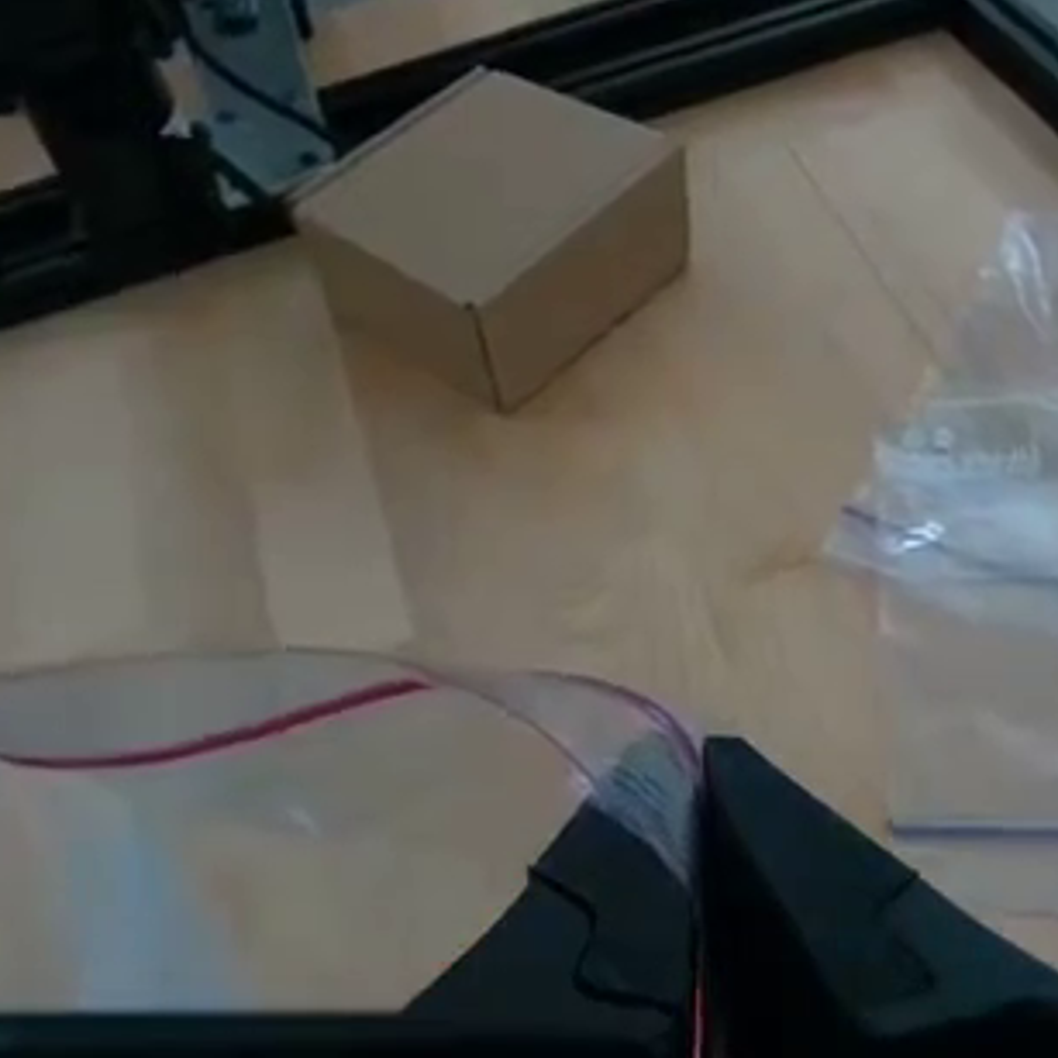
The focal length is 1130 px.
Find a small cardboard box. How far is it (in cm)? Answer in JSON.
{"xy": [497, 225], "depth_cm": 38.4}
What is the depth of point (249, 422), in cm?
42.2
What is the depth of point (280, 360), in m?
0.44
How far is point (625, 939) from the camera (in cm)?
6.6
